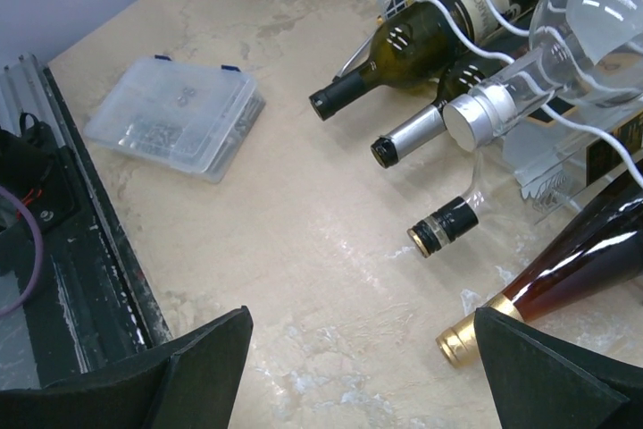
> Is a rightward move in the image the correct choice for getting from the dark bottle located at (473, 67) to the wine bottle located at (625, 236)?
Yes.
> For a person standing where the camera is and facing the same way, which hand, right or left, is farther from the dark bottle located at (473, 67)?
Left.
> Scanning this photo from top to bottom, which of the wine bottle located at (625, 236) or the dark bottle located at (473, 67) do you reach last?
The wine bottle.
